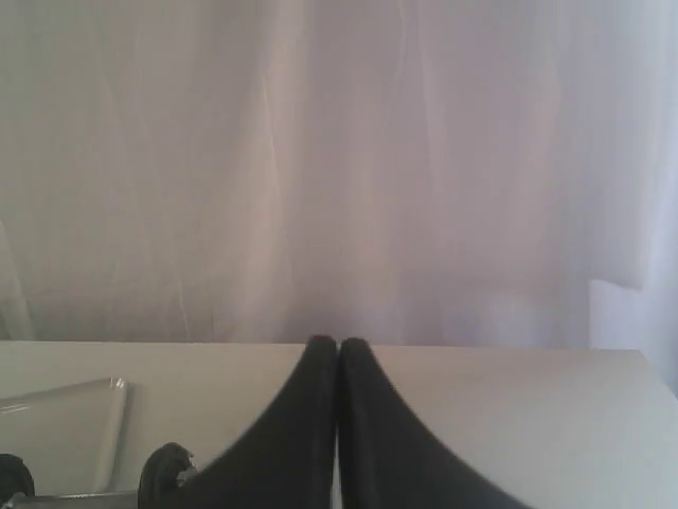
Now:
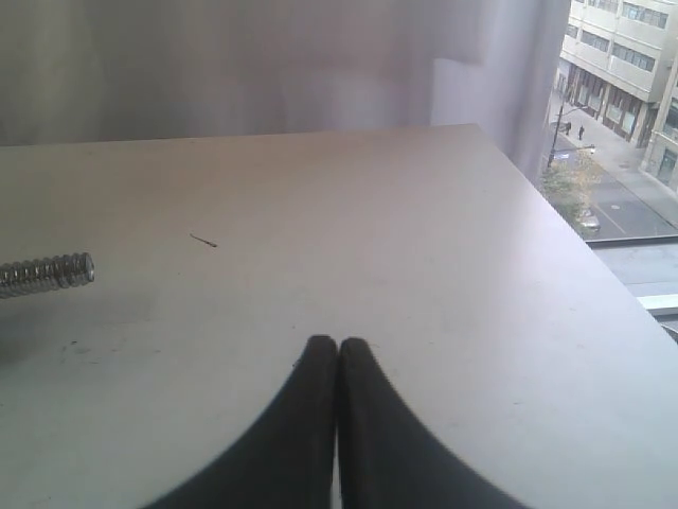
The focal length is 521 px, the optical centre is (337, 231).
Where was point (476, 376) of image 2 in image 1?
out of view
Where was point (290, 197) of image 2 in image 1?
[448, 423]
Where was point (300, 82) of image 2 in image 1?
[455, 300]
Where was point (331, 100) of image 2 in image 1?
[484, 316]
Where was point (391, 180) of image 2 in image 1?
[549, 412]
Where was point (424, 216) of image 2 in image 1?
[586, 463]
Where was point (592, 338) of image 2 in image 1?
out of view
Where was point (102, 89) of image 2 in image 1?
[289, 302]
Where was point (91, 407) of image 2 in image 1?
out of view
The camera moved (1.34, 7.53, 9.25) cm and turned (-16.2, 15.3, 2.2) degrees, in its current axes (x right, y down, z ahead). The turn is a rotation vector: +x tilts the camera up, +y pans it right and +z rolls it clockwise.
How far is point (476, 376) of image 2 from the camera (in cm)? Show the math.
Same point in image 1: out of view, so can't triangulate
Depth ~ 33.6 cm
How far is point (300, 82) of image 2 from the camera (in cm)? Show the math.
Same point in image 1: (455, 300)
Lens distortion: small
Without the rotation = (455, 300) rotated by (16.2, -15.3, -2.2) degrees = (313, 149)
Parallax in y = 149 - 82 = 67 px
Pixels from centre = 149 - 231 = -82 px
Depth = (focal length * move down - pixels from centre * move ahead) / parallax = (521 * 7.53 - (-82) * 9.25) / 67 = (3923.13 - (-758.5)) / 67 = 4681.63 / 67 = 69.9 cm
